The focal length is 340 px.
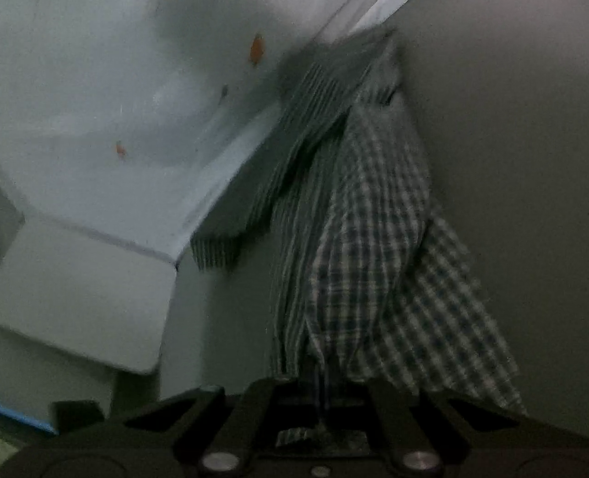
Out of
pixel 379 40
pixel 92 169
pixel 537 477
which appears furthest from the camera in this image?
pixel 92 169

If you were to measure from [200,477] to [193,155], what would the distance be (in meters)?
0.813

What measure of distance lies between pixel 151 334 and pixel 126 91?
628mm

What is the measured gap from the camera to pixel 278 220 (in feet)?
1.441

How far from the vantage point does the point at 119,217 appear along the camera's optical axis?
936 mm

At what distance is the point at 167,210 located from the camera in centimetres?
92.0

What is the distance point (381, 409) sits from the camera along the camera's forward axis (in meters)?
0.073

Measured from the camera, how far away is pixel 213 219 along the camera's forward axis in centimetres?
56.2

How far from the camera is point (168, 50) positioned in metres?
0.577

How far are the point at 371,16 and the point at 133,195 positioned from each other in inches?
29.11

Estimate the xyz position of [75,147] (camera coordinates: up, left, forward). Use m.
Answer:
(0.260, 0.587, 0.753)

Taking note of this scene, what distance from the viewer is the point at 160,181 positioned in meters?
0.849

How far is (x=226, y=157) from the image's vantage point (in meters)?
0.789

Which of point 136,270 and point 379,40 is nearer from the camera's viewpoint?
point 379,40

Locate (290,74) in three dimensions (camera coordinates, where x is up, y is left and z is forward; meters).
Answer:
(0.321, 0.013, 0.606)

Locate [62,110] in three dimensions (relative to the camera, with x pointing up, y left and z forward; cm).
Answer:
(34.3, 58.8, 66.7)

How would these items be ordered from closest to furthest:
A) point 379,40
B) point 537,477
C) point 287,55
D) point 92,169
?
point 537,477, point 379,40, point 287,55, point 92,169

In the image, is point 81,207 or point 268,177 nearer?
point 268,177

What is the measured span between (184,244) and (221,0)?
2.329 ft

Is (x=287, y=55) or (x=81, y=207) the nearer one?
(x=287, y=55)

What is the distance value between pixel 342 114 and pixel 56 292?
0.875 metres

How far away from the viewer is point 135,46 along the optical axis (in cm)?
56.4

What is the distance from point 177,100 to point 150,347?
2.056 ft
